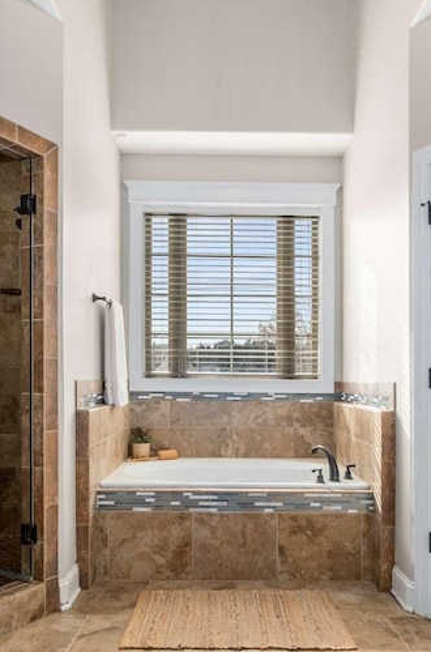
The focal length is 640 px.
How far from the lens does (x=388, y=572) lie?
3149 millimetres

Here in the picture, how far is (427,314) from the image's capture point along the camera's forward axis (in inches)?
116

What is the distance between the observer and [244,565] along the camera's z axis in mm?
3318

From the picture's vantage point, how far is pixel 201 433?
4465 mm

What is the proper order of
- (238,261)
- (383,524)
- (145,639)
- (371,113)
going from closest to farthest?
(145,639) → (383,524) → (371,113) → (238,261)

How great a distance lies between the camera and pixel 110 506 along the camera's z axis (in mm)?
3344

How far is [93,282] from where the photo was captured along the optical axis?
3.68m

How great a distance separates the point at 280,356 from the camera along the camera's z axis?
4581mm

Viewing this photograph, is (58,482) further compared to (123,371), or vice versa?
(123,371)

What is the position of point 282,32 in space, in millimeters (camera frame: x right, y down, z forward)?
(428, -1829, 4225)

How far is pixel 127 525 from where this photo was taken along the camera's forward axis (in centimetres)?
333

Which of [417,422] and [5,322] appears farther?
[5,322]

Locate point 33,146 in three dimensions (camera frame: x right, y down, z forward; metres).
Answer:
(-0.81, -0.79, 2.98)

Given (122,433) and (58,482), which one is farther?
(122,433)

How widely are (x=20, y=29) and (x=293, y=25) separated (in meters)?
1.96

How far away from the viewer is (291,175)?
15.2 feet

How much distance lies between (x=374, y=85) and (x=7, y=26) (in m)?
1.96

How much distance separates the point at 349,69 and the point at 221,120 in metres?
0.87

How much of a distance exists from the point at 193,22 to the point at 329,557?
333 centimetres

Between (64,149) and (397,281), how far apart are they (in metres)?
1.76

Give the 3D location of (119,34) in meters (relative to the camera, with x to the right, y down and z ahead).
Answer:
(-0.60, -1.80, 4.22)

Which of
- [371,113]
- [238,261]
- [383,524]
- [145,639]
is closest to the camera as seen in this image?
[145,639]

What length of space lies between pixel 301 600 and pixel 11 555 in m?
1.52
